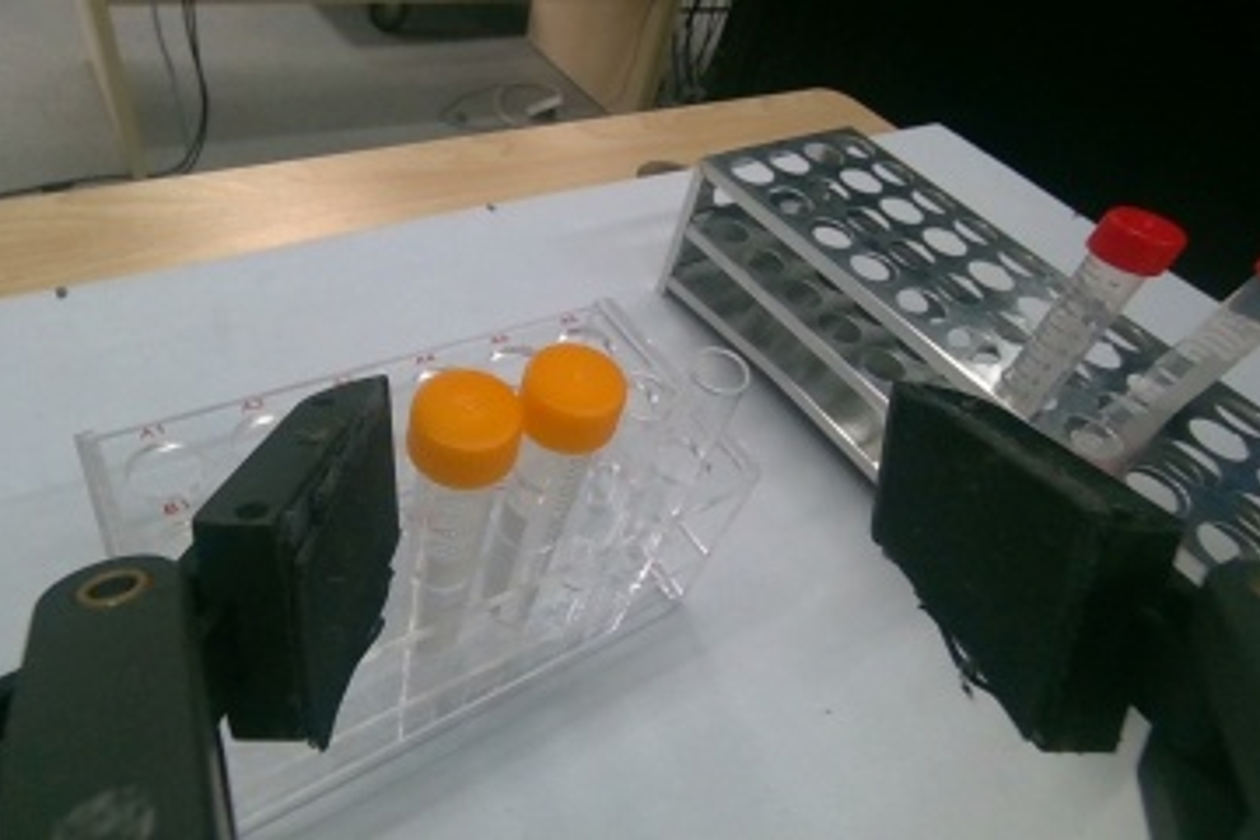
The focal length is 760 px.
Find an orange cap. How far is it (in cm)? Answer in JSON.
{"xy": [463, 428], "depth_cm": 13.6}
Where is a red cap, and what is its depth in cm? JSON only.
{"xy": [1139, 239], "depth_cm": 20.8}
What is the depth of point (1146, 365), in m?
0.275
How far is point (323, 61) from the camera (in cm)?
197.2
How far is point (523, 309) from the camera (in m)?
0.350
